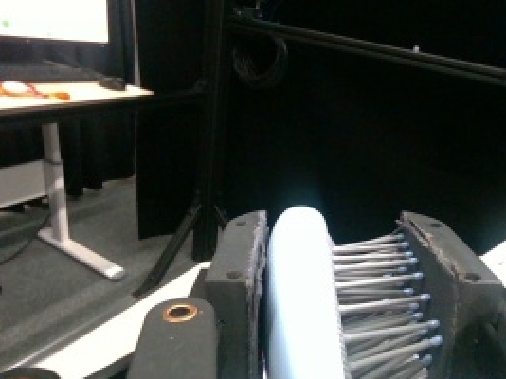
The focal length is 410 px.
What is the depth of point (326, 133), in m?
1.407
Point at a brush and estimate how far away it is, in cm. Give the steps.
Position in the image: (351, 338)
Edge pixels: (266, 326), (438, 326)
Size in the image = 438 − 266 = 172 px
Physical size ≈ 3.6 cm
Distance from the camera = focal length × physical size ÷ size in the image = 410 × 3.6 ÷ 172 = 8.6 cm
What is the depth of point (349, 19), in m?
1.263
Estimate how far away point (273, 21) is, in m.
1.382
